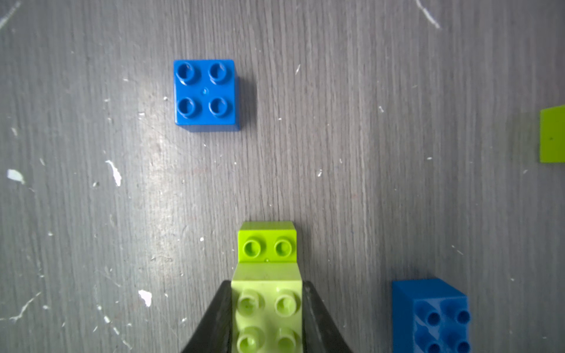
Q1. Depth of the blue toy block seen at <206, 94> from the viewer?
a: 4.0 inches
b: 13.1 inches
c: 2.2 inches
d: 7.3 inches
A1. a

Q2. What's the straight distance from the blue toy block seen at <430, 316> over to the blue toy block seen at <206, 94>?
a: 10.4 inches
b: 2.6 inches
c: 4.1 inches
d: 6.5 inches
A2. d

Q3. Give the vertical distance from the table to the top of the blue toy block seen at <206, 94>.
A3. 0.9 inches

